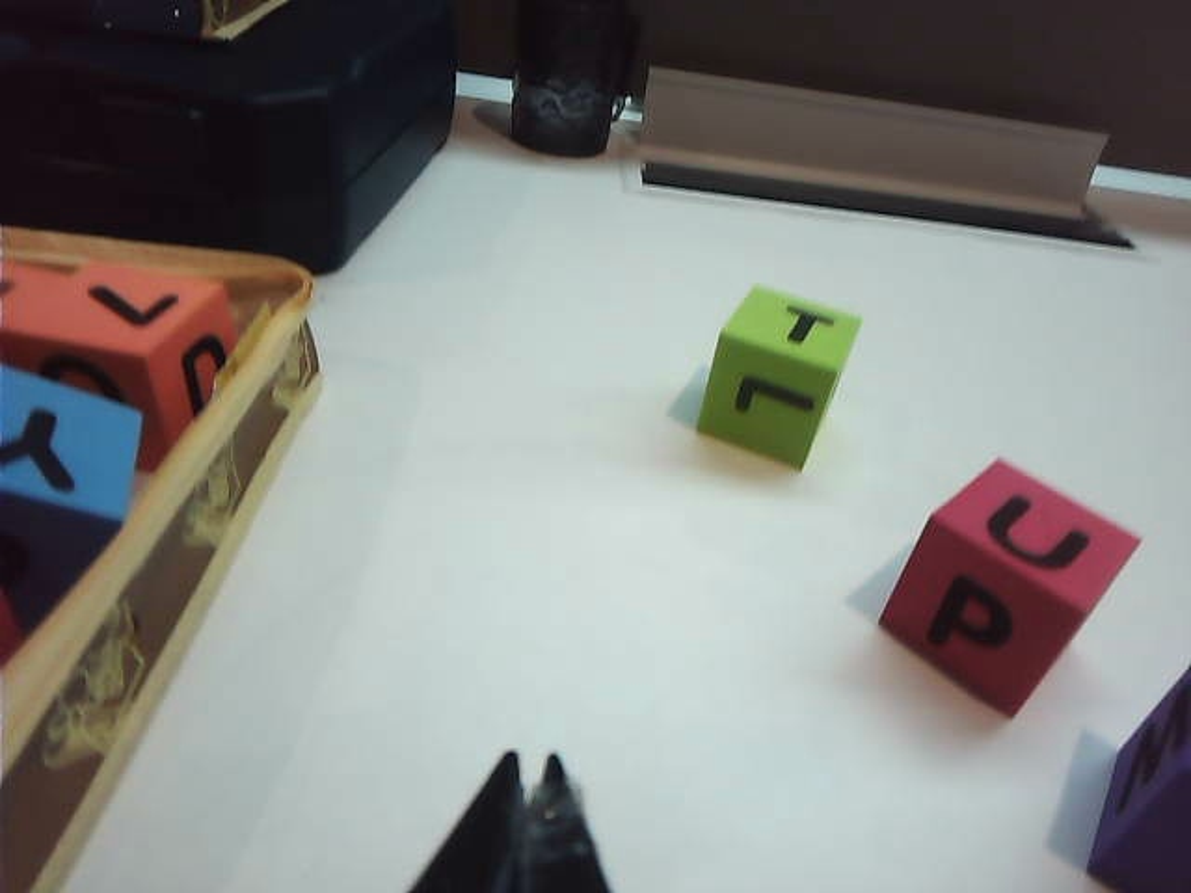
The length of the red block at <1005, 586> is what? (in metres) 0.071 m
